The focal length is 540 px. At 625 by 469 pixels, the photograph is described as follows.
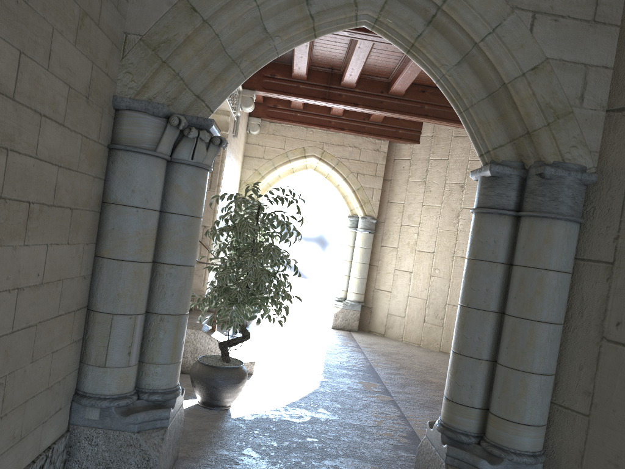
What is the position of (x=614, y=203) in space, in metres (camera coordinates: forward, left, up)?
(2.39, -1.33, 0.25)

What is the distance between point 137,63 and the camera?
7.52 ft

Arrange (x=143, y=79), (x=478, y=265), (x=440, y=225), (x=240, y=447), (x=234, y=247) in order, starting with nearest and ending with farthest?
(x=143, y=79) → (x=478, y=265) → (x=240, y=447) → (x=234, y=247) → (x=440, y=225)

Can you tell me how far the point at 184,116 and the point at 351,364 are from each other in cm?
401

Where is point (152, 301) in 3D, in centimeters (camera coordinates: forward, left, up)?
(247, 73, -19)

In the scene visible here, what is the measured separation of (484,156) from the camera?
103 inches

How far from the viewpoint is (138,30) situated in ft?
7.50

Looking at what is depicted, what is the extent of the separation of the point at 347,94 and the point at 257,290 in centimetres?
370

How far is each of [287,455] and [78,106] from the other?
7.20ft

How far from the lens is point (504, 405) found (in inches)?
96.4

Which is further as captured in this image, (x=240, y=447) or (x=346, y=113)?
(x=346, y=113)

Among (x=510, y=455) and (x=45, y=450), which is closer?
(x=45, y=450)

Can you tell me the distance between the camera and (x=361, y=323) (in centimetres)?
851

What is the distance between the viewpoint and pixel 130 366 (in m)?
2.38

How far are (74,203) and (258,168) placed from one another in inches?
243

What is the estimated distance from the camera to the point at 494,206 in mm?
2545

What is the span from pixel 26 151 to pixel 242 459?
6.73 ft

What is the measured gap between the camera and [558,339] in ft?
7.97

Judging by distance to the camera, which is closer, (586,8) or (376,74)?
(586,8)

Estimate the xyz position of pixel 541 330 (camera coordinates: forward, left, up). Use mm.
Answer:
(2392, -1011, -311)

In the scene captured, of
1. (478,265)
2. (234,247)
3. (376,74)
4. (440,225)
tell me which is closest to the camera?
(478,265)

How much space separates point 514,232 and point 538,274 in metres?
0.25

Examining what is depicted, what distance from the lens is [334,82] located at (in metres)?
6.48
